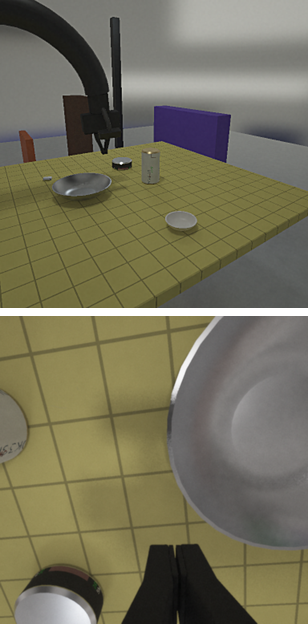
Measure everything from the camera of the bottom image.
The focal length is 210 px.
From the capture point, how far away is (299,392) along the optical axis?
0.543 ft

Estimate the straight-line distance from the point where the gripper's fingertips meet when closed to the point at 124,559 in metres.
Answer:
0.160

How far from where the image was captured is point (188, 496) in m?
0.158

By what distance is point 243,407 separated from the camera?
171mm

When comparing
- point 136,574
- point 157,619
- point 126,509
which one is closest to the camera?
point 157,619

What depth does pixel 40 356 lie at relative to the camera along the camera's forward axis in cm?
17.2

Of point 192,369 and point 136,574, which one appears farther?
point 136,574

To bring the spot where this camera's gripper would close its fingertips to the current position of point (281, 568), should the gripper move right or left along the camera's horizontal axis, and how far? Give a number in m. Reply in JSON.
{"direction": "right", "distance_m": 0.123}

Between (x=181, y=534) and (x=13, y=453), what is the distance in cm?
16.9

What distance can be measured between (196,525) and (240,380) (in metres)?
0.134

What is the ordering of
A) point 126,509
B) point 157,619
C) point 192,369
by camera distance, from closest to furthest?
point 157,619 < point 192,369 < point 126,509

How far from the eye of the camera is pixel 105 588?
242 mm

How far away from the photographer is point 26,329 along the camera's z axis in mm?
167

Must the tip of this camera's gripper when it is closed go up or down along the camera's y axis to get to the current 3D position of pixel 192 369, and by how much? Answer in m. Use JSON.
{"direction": "up", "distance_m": 0.103}

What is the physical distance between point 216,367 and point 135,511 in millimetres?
142

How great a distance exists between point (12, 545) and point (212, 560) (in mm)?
213

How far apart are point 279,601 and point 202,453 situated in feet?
0.634

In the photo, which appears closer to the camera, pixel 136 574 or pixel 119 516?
pixel 119 516

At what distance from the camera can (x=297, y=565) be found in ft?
0.716

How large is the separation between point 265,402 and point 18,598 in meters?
0.287

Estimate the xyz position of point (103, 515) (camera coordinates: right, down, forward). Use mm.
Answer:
(-50, 45, 213)

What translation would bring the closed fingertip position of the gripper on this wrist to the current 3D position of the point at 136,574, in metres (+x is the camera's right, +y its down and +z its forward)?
(-0.027, 0.075, 0.150)

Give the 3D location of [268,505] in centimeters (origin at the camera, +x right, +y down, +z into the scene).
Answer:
(9.9, 3.0, 18.5)

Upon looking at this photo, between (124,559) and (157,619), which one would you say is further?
(124,559)

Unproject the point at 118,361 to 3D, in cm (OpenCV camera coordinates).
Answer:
(-2.8, -8.6, 17.0)

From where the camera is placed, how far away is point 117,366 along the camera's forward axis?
0.171 m

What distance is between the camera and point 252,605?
237mm
